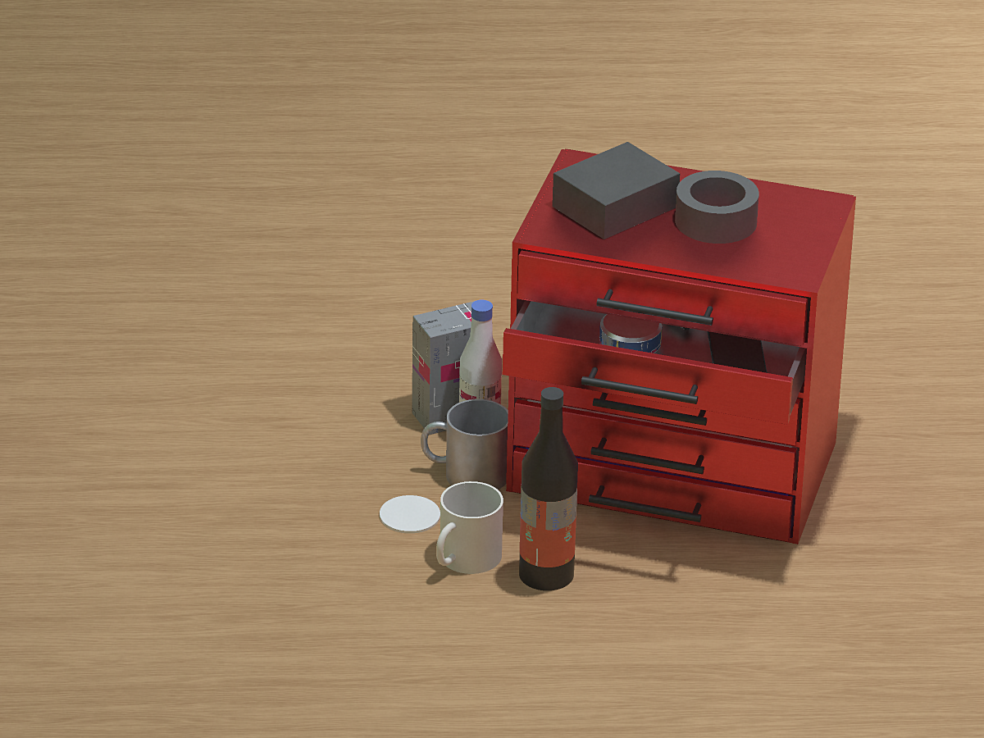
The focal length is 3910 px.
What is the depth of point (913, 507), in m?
5.513
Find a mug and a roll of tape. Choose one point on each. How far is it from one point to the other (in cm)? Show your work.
Mug: at (471, 527), depth ~ 532.1 cm
Roll of tape: at (717, 207), depth ~ 528.7 cm
Difference across the image ~ 54.8 cm
Depth difference = 532.1 - 528.7 = 3.4 cm
Distance = sqrt(difference across the image**2 + depth difference**2) = sqrt(54.8**2 + 3.4**2) = 54.9 cm
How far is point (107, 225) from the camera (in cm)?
609.2
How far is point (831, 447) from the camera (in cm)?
560.7
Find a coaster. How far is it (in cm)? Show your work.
Location: (409, 514)
Edge pixels: (380, 514), (439, 514)
Size in pixels = 439 - 380 = 59 px
Actual size ~ 8.4 cm
Depth = focal length * actual size / size in pixels = 3910 * 8.4 / 59 = 556.7 cm
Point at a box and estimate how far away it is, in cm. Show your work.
Location: (615, 189)
Edge pixels: (563, 212), (670, 167)
Size in pixels = sqrt((670 - 563)**2 + (212 - 167)**2) = 116 px
Actual size ~ 16.0 cm
Depth = focal length * actual size / size in pixels = 3910 * 16.0 / 116 = 539.3 cm
